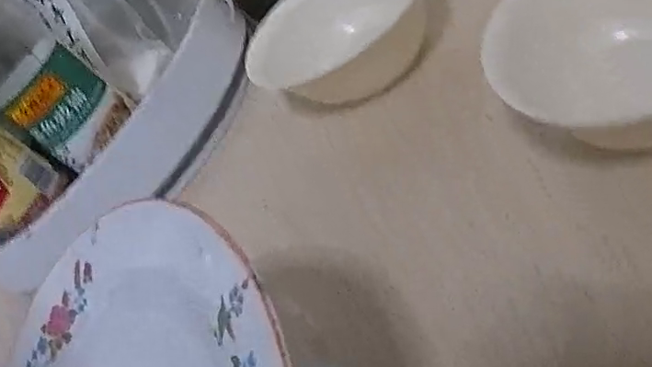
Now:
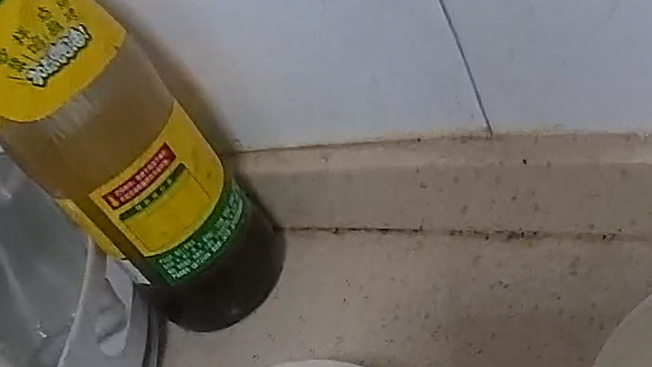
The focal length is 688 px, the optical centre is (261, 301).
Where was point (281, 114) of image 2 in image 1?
out of view
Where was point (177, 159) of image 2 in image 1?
out of view
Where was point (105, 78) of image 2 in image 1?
out of view
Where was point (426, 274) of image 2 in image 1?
out of view
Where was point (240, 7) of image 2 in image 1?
out of view
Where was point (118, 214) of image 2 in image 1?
out of view
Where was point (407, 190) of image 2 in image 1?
out of view
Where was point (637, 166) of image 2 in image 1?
out of view
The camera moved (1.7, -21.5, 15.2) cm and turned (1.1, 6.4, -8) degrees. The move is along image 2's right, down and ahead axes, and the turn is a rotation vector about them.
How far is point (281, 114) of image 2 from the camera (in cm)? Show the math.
In image 1: out of view, so can't triangulate
Estimated depth ≈ 30.6 cm
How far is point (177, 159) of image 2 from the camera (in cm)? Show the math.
In image 1: out of view, so can't triangulate
Estimated depth ≈ 27.2 cm
